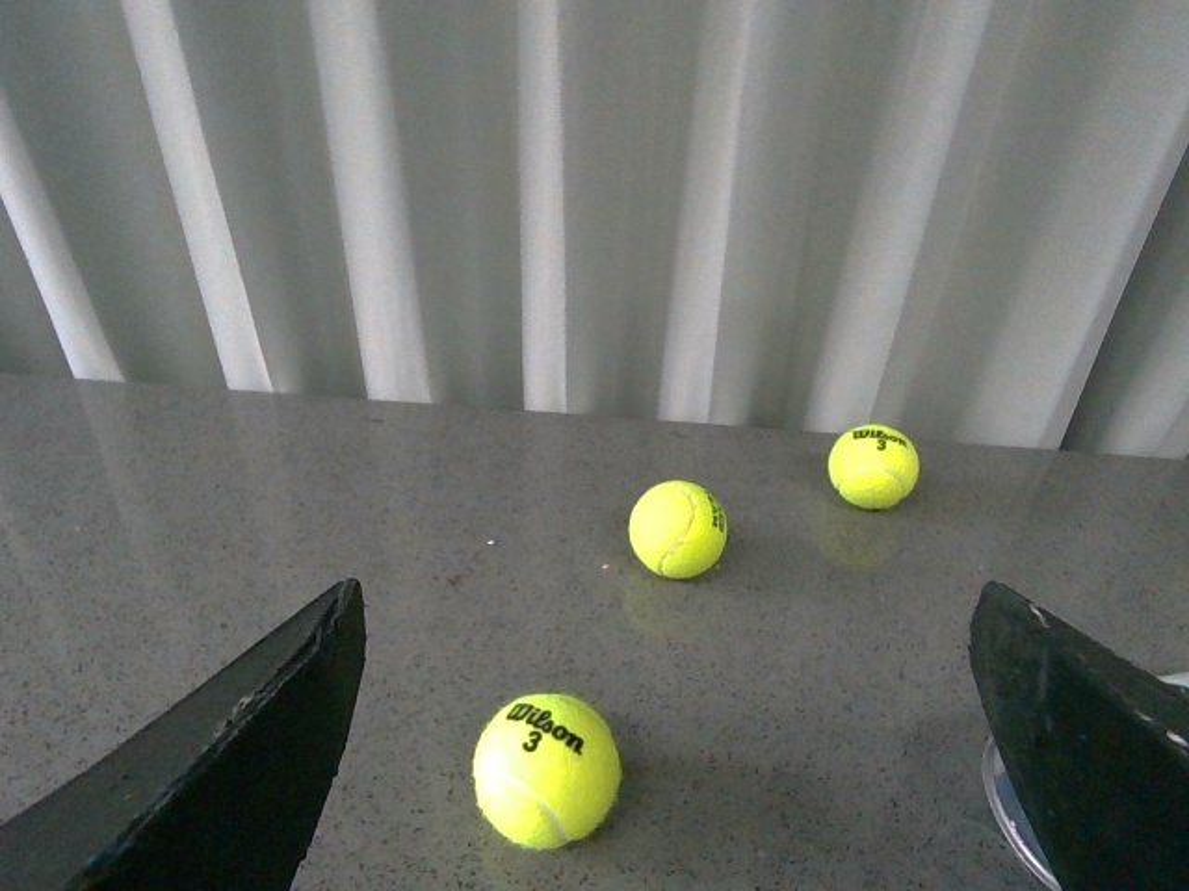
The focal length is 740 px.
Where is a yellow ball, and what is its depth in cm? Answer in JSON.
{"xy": [547, 756], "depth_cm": 32.2}
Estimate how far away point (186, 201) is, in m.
0.623
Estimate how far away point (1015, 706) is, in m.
0.090
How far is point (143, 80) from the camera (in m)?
0.574
